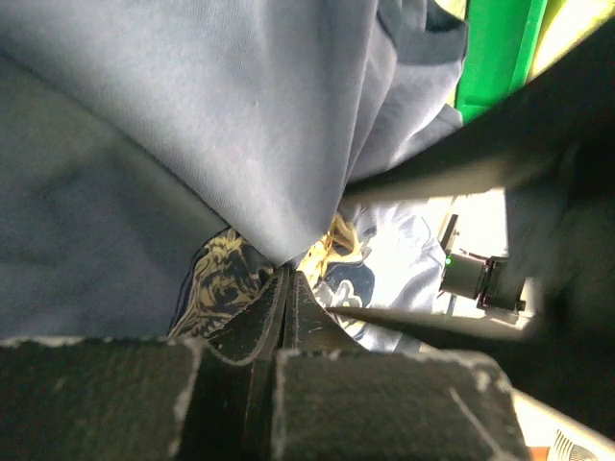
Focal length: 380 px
Q1. Okay, how far behind the garment at <240, 143> does the cloth at <289, 232> sit?
(A) 2 centimeters
(B) 5 centimeters
(C) 3 centimeters
A1. C

Q2. How far does the surface at <603, 152> lie from the point of view of this shot?
(A) 10 centimeters
(B) 5 centimeters
(C) 7 centimeters
A2. A

Q3. Less than 8.6 centimeters between the lens and the surface at <546, 254>?
(A) No
(B) Yes
A3. A

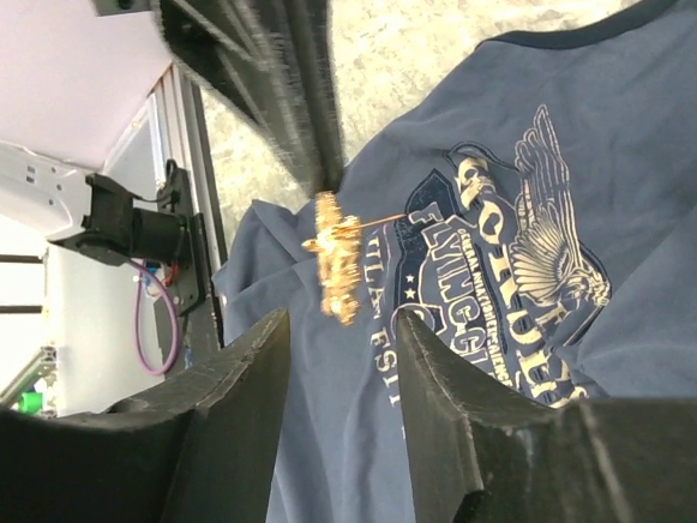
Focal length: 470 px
Q4. How far does the surface at <292, 101> lie from the point of view of this shot?
(A) 4 centimeters
(B) 13 centimeters
(C) 6 centimeters
(D) 9 centimeters
A4. B

Q5. Less than 20 centimeters between the lens and the brooch at <340, 264>?
(A) No
(B) Yes
A5. B

